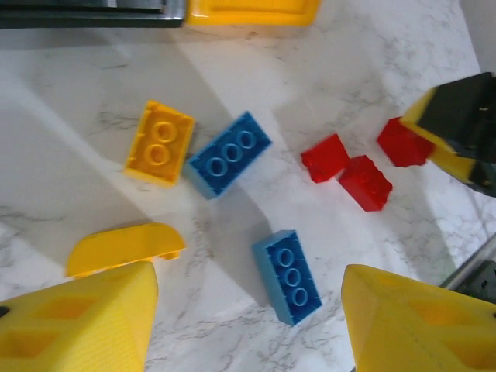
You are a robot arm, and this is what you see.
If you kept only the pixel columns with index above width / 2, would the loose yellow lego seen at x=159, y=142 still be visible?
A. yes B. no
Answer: B.
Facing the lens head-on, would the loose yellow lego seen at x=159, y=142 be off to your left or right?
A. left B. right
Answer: B.
